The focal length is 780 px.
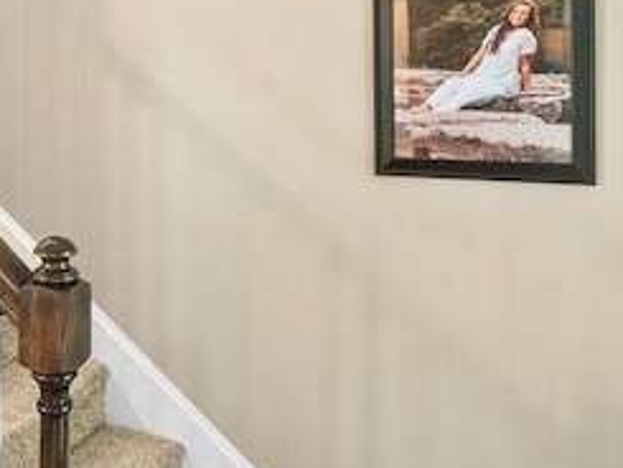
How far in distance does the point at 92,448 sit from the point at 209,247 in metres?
0.70

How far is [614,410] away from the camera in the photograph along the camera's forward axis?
80.3 inches

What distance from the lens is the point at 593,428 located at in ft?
6.75

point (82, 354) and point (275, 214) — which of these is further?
point (275, 214)

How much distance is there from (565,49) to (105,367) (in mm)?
1574

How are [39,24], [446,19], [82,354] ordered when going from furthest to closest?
1. [39,24]
2. [446,19]
3. [82,354]

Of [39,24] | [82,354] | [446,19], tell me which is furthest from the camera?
[39,24]

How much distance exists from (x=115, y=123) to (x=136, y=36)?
0.27m

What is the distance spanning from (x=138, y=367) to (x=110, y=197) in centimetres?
55

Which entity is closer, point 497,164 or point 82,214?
point 497,164

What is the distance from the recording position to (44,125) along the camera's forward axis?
95.6 inches

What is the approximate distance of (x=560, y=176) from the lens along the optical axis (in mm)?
2001

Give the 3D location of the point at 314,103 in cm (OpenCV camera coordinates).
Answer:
(-1, -36, 217)

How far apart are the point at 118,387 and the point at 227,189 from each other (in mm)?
746

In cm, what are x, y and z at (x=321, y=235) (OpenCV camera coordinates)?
(1, 0, 219)

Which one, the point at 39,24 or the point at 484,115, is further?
the point at 39,24

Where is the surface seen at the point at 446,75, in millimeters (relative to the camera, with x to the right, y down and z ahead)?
(318, -399, 2041)

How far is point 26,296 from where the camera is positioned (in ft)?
3.49

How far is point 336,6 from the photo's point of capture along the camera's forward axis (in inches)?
83.8

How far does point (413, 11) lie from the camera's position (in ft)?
6.74

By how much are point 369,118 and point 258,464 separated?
105cm

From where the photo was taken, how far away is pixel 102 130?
237cm

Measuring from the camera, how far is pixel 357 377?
7.24 ft
